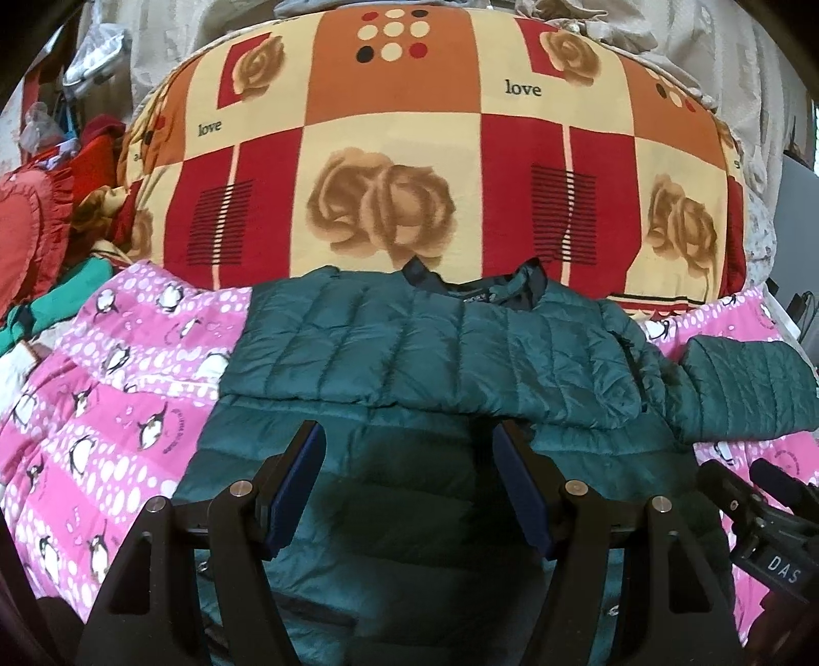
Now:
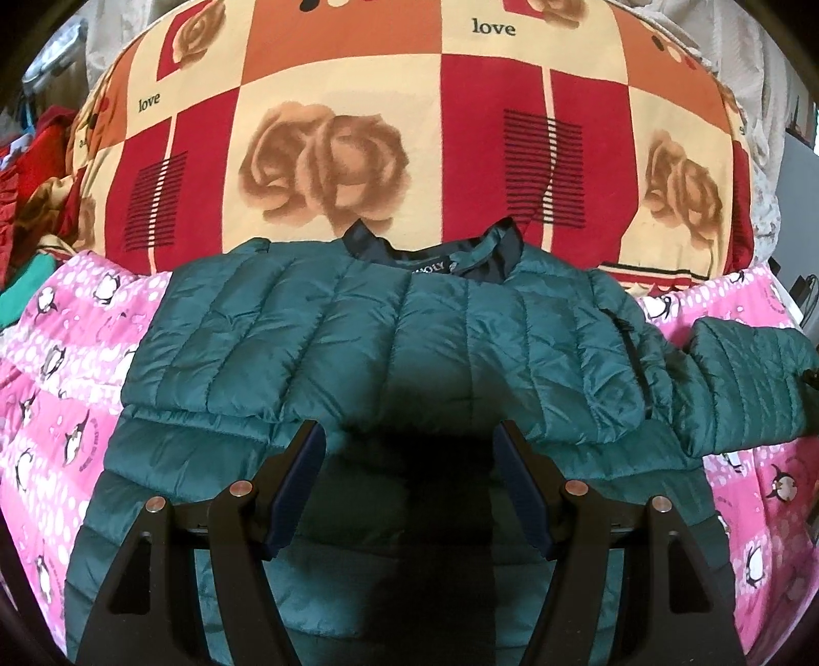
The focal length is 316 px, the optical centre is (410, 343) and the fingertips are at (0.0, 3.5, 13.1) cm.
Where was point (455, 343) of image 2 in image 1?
[502, 353]
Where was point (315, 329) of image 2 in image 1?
[401, 340]
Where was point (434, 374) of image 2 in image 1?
[491, 373]
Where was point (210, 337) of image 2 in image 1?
[311, 343]
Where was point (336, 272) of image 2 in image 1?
[407, 298]
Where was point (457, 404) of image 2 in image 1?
[508, 394]
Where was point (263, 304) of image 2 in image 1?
[353, 319]
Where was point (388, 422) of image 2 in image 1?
[463, 404]
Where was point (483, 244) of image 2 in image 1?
[515, 279]
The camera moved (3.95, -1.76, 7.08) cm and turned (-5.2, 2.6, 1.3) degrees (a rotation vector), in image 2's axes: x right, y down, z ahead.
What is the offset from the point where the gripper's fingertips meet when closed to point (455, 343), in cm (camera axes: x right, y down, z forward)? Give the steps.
In image 1: (502, 353)
Lens distortion: too large to triangulate
Estimated depth ≈ 20.2 cm
Right of the camera = (x - centre x) · depth / focal length = (455 - 410) · 20.2 / 316 = 2.9 cm
Down from the camera = (y - centre y) · depth / focal length = (343 - 343) · 20.2 / 316 = 0.0 cm
From the fingertips = (right, down, depth) - fingertips = (2.9, 0.0, 20.2) - (0.0, 3.5, 13.1) = (2.9, -3.5, 7.1) cm
If I closed now, would that point be between the fingertips? no
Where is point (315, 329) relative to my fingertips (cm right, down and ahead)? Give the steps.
In image 1: (401, 340)
Lens distortion: small
With the camera's turn undone = (401, 340) rotated by (5.2, -2.6, -1.3) degrees = (386, 312)
Parallax in x = 386 - 315 = 71 px
Pixels from centre = 386 - 410 = -24 px
Depth = (focal length · move right - pixels from centre · move ahead) / parallax = (316 · 3.95 - (-24) · 7.08) / 71 = (1248.2 - (-169.92)) / 71 = 1418.12 / 71 = 20.0 cm
Right of the camera ≈ -6.2 cm
Down from the camera ≈ -0.9 cm
From the fingertips = (right, down, depth) - fingertips = (-6.2, -0.9, 20.0) - (0.0, 3.5, 13.1) = (-6.2, -4.4, 6.9) cm
If I closed now, would that point be between the fingertips? no
